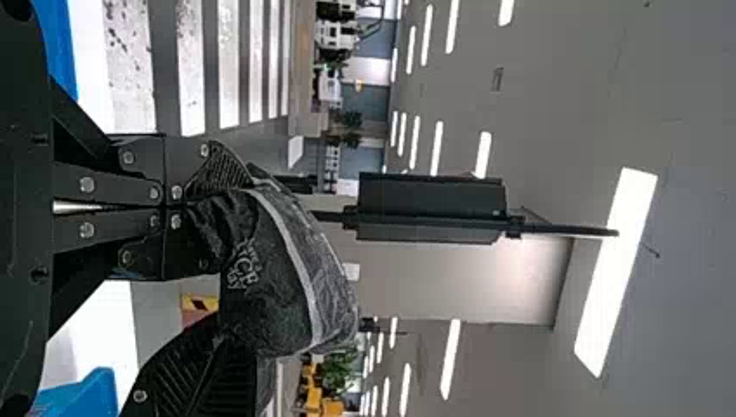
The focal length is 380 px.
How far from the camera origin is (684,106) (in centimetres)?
172.3

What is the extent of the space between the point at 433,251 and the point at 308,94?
474.9cm

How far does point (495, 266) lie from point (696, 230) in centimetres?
109.5

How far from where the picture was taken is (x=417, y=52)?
8002mm

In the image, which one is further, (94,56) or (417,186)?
(417,186)

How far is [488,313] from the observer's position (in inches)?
101.42

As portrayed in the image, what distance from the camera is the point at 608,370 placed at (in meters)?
2.091

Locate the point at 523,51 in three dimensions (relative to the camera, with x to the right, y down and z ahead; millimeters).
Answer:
(1400, -1406, 3381)

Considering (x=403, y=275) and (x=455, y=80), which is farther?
(x=455, y=80)

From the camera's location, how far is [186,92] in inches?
94.53

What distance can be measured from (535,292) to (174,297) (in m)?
2.368

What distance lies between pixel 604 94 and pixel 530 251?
1.069 metres

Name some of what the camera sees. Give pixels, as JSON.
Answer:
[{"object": "packet", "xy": [283, 278]}]

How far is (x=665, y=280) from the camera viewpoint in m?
1.761

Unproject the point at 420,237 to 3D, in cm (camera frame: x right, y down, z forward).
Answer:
(24.9, 14.7, 179.8)

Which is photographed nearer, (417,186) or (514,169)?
(417,186)

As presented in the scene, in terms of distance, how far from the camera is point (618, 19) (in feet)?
7.206

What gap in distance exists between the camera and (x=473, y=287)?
252.5cm
